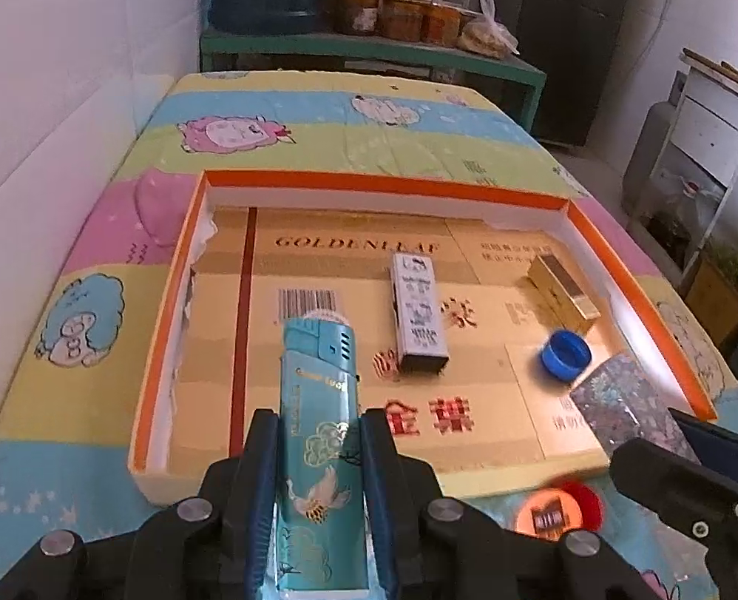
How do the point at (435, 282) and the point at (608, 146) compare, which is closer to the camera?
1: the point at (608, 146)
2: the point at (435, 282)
2: the point at (435, 282)
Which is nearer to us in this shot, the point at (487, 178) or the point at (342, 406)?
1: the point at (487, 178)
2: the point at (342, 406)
2: the point at (342, 406)
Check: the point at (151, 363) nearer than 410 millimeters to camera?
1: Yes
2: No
1: Yes
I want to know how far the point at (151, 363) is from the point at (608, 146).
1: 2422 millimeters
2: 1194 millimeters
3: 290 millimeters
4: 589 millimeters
1: 2422 millimeters
